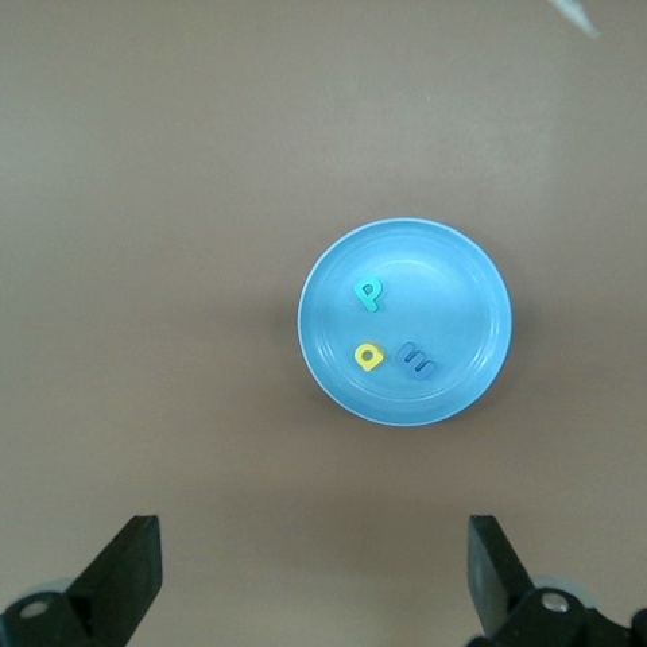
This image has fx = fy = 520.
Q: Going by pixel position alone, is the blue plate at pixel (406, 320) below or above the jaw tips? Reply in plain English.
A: The blue plate at pixel (406, 320) appears above the jaw tips in the 2D image.
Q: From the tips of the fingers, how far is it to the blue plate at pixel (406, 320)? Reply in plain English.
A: approx 35.4 cm
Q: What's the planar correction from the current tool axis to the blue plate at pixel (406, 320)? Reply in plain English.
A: Go 6.5 cm to the right and 4.1 cm up.
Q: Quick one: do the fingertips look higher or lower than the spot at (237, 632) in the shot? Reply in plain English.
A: The fingertips are higher in the shot.
